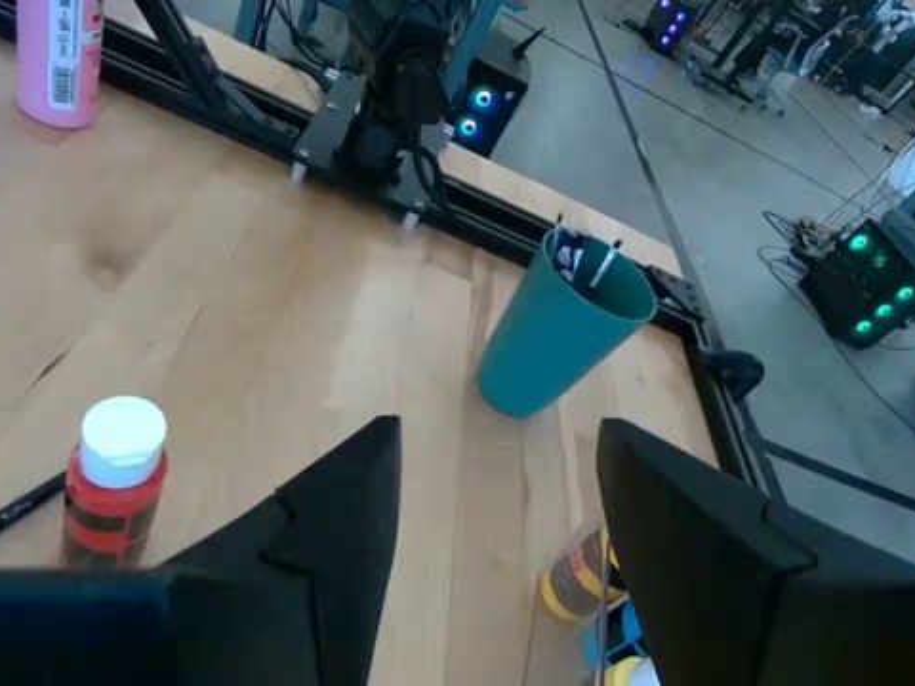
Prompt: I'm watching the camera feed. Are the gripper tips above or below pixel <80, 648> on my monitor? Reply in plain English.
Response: The gripper tips appear above pixel <80, 648> in the picture.

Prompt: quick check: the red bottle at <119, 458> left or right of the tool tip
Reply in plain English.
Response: The side of the gripper that the red bottle at <119, 458> is on is the left.

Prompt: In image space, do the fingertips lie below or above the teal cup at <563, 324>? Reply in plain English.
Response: The fingertips appear below the teal cup at <563, 324> in the image.

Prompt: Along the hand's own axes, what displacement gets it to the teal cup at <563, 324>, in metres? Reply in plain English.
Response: Using the gripper's own axes, the move from the fingertips to the teal cup at <563, 324> is 0.059 metres to the right, 0.072 metres down and 0.266 metres forward.

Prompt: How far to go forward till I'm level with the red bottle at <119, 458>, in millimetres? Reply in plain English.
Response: The approach-axis offset between the TCP and the red bottle at <119, 458> is 87 millimetres.

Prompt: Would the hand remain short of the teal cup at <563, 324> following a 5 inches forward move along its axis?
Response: Yes.

